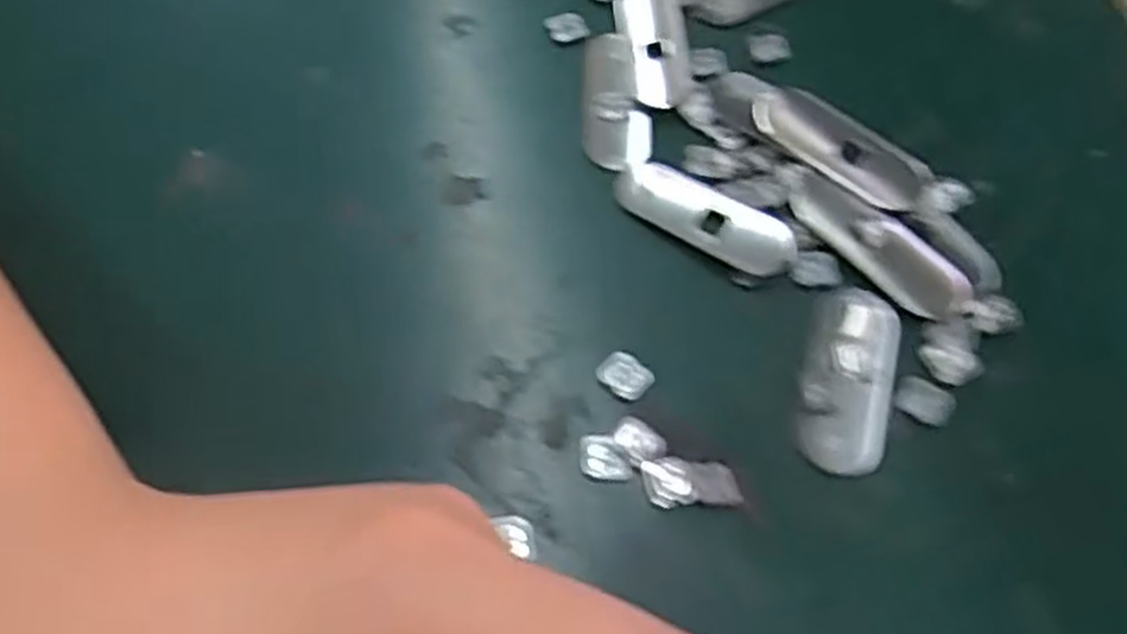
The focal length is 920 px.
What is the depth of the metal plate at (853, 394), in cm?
23.5
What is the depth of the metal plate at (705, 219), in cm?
26.0
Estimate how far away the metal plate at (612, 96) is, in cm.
28.2
